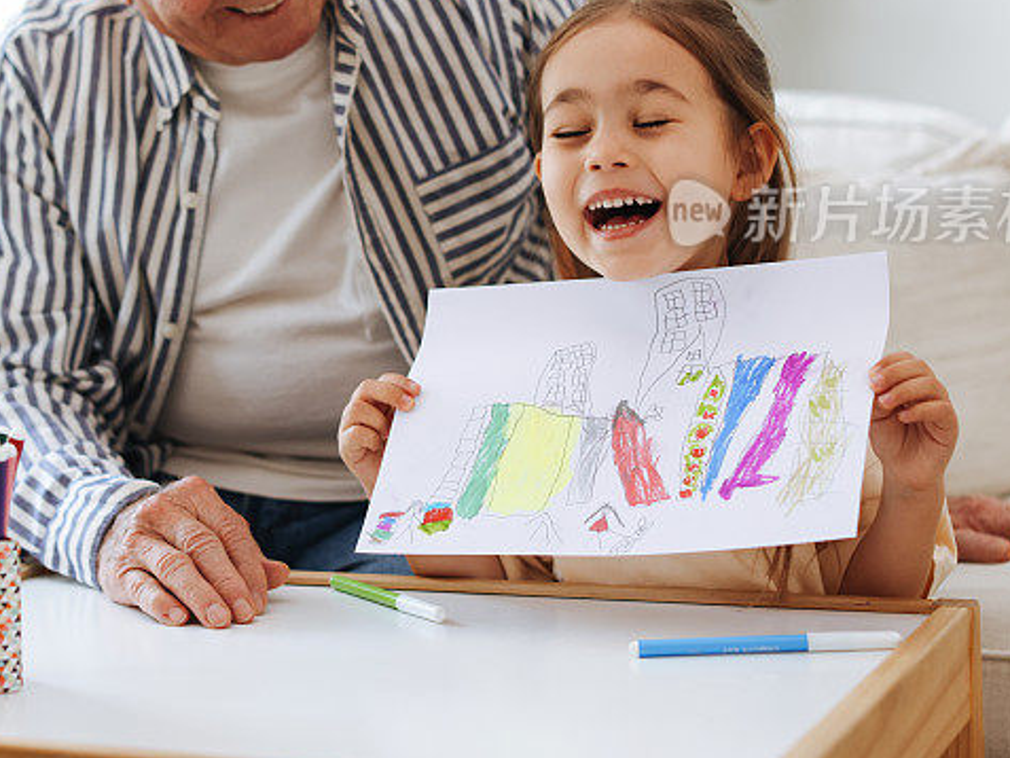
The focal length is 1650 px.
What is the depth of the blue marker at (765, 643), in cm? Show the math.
Opposite edges: (630, 650), (901, 639)
Actual span across the view ≈ 14.0 cm
Span in pixels = √((901 - 630)² + (650 - 639)²) = 271 px
Depth = focal length × actual span / span in pixels = 1650 × 14.0 / 271 = 85.2 cm
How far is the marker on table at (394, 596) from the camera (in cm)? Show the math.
Opposite edges: (329, 579), (445, 618)
Actual span across the view ≈ 7.6 cm
Span in pixels = √((445 - 329)² + (618 - 579)²) = 122 px
Depth = focal length × actual span / span in pixels = 1650 × 7.6 / 122 = 102.8 cm
